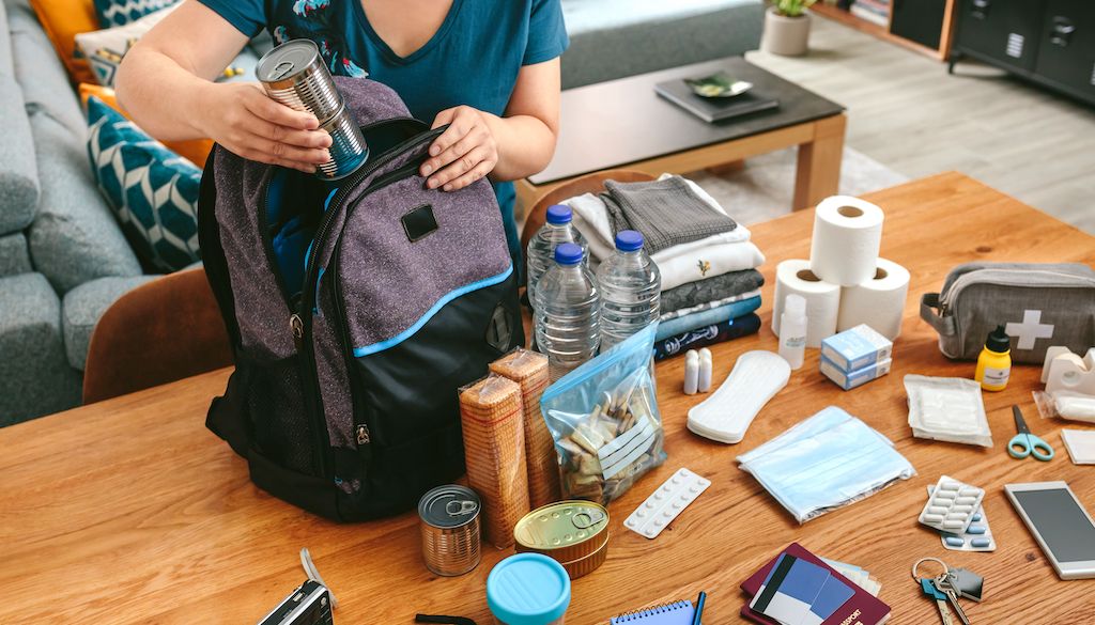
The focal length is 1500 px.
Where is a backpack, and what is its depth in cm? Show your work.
Position in the image: (353, 316)
Edges: (346, 520), (363, 80)
Size in pixels = sqrt((363 - 346)**2 + (520 - 80)**2) = 440 px
Actual size ~ 45.2 cm
Depth = focal length * actual size / size in pixels = 1500 * 45.2 / 440 = 154.1 cm
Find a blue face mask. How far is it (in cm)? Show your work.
Position in the image: (826, 463)
Edges: (744, 470), (903, 456)
Size in pixels = sqrt((903 - 744)**2 + (470 - 456)**2) = 160 px
Actual size ~ 17.0 cm
Depth = focal length * actual size / size in pixels = 1500 * 17.0 / 160 = 159.4 cm
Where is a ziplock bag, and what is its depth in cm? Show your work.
Position in the image: (605, 421)
Edges: (586, 498), (645, 327)
Size in pixels = sqrt((645 - 586)**2 + (498 - 327)**2) = 181 px
Actual size ~ 18.7 cm
Depth = focal length * actual size / size in pixels = 1500 * 18.7 / 181 = 155.0 cm
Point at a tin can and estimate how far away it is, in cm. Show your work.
Position in the image: (317, 98)
Edges: (278, 46), (357, 168)
Size in pixels = sqrt((357 - 278)**2 + (168 - 46)**2) = 145 px
Actual size ~ 13.7 cm
Depth = focal length * actual size / size in pixels = 1500 * 13.7 / 145 = 141.7 cm
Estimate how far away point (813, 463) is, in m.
1.615
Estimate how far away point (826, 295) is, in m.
1.785
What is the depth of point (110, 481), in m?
1.650
